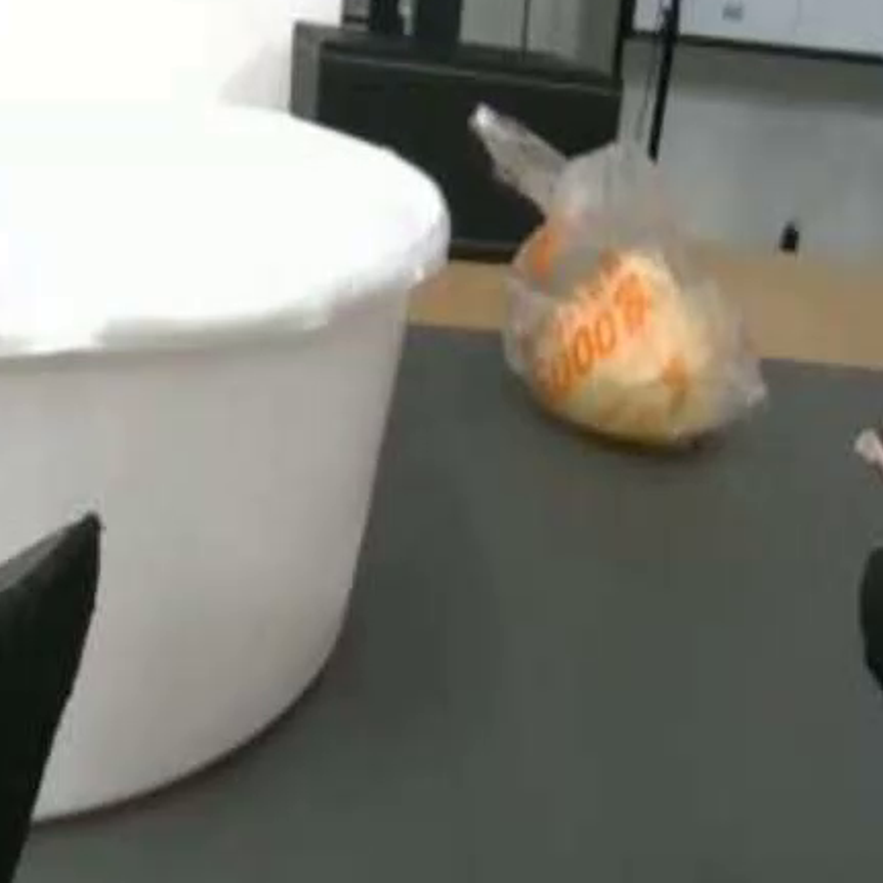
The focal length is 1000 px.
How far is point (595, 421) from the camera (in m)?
0.403
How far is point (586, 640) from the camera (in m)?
0.298
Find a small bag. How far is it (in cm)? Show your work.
Pixel: (623, 337)
Endpoints: (511, 314), (679, 224)
Span in the image = sqrt((679 - 511)^2 + (314 - 224)^2) = 191 px
Real span: about 7.6 cm
Depth = focal length * real span / span in the image = 1000 * 7.6 / 191 = 39.8 cm
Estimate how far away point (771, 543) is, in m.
0.359
